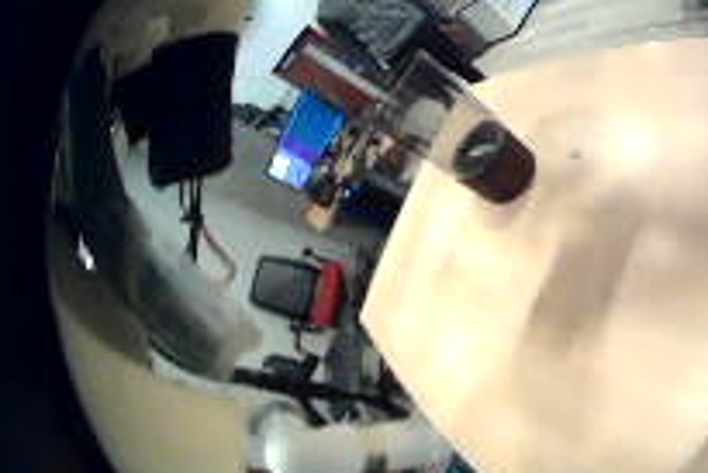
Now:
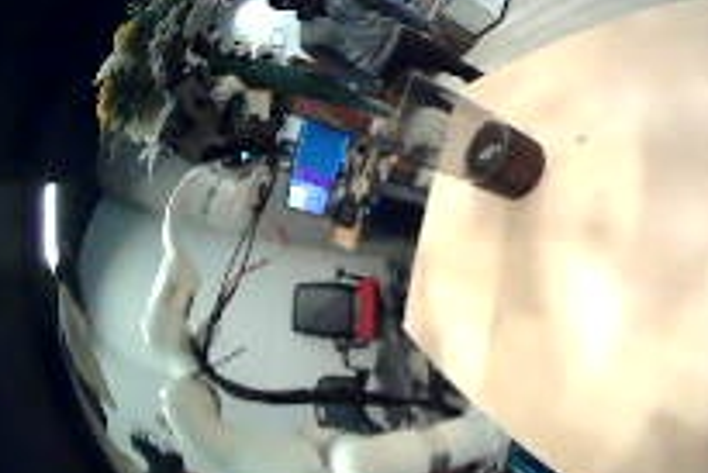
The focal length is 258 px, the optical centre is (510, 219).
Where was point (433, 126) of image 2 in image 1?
[429, 117]
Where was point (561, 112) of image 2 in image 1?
[558, 126]
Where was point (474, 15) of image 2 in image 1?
[492, 23]
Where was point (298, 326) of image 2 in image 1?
[255, 298]
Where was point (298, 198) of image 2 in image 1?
[280, 168]
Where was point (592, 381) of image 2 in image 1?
[546, 404]
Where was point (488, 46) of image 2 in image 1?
[499, 54]
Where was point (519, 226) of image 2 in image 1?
[497, 231]
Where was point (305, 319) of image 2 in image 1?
[263, 293]
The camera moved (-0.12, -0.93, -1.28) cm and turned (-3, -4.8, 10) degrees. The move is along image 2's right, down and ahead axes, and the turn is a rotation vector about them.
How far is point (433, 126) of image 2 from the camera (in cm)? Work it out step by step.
Match in image 1: (429, 117)
Lens distortion: too large to triangulate
Depth ≈ 29.9 cm
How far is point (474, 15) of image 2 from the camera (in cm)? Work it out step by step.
Match in image 1: (492, 23)
Lens distortion: too large to triangulate
Depth ≈ 212.3 cm
